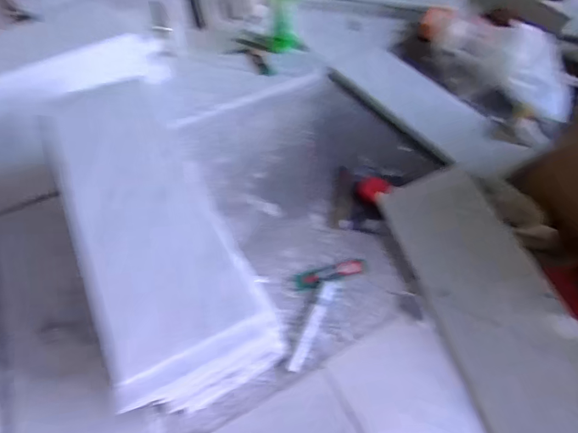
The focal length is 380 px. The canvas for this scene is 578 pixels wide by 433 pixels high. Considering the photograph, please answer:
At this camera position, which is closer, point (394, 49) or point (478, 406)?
point (478, 406)

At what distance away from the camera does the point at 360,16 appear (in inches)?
39.08

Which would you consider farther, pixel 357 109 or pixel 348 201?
pixel 357 109

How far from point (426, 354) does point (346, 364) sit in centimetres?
11.1

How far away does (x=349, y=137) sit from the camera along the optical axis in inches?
31.30

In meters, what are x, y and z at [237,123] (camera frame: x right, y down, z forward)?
(-0.107, -0.193, 0.784)

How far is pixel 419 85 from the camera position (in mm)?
895

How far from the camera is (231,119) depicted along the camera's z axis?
0.786m

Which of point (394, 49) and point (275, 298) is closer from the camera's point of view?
point (275, 298)

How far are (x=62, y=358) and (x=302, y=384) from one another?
0.347 metres

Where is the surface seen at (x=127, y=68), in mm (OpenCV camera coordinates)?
(-348, -319, 813)

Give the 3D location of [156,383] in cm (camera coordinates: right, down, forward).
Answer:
(-12.4, 15.6, 35.3)

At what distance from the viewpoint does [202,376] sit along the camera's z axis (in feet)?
1.229

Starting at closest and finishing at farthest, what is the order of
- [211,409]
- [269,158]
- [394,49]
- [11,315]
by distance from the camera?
1. [211,409]
2. [11,315]
3. [269,158]
4. [394,49]

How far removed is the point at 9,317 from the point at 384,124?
745mm

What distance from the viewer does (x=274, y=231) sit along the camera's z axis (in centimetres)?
63.8

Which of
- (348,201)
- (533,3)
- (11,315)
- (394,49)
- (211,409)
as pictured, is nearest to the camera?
(211,409)

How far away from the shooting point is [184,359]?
36.5 cm

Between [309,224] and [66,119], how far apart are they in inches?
15.52

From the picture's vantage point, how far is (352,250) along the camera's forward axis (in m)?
0.631

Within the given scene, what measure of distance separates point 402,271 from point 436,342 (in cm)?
12.3

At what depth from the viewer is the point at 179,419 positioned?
475 millimetres

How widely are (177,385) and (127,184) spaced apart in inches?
9.74
